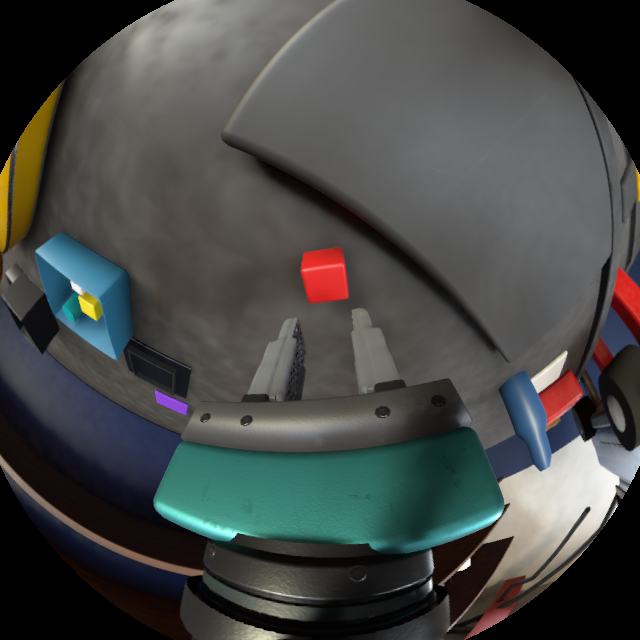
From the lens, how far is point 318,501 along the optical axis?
35 millimetres

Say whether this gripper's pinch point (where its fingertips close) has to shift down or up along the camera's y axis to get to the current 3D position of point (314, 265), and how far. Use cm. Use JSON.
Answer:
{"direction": "up", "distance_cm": 4.9}

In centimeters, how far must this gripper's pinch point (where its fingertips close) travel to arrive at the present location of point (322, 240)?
8.0

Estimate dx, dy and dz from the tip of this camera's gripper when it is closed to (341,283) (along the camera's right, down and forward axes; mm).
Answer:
(11, -36, 13)

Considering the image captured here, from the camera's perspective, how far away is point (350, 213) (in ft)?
0.523

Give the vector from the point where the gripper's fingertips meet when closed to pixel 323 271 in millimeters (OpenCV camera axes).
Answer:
(-3, -44, 6)

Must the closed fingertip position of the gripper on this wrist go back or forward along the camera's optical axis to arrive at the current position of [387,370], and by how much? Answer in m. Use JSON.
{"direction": "back", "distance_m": 0.069}

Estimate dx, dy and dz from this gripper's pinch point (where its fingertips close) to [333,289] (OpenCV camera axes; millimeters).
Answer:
(5, -32, 17)

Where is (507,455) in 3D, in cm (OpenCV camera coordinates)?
(371.7, 268.6, 238.1)

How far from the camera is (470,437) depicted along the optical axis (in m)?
0.039

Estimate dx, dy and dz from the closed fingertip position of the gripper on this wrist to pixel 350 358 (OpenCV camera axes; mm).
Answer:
(37, 46, 135)

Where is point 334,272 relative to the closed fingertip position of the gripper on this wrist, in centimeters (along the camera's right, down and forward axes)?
(0.6, -4.4, 0.6)

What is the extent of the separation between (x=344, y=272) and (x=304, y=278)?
0.103 ft

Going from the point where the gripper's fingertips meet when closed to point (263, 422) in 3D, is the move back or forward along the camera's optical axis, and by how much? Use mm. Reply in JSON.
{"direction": "back", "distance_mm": 93}

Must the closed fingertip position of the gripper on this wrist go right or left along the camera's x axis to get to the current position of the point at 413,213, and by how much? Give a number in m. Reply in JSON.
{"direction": "right", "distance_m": 0.057}

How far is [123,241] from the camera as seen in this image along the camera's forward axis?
157mm

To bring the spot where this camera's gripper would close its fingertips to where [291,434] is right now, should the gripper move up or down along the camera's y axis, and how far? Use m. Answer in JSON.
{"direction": "down", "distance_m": 0.026}

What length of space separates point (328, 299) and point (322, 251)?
0.139 ft

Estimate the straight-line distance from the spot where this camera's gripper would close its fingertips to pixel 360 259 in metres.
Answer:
0.080

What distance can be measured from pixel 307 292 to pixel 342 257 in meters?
0.040
